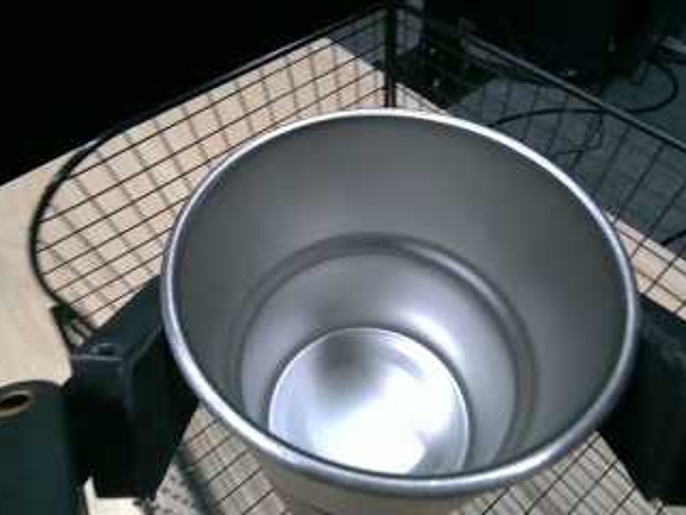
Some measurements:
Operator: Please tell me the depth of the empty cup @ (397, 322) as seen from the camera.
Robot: 0.131 m
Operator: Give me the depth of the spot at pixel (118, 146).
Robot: 0.432 m
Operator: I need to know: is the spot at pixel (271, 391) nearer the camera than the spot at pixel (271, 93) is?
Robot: Yes
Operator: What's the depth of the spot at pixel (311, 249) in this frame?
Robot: 0.113 m
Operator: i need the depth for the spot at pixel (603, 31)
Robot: 1.321 m
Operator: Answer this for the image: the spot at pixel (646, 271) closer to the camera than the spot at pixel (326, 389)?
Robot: No
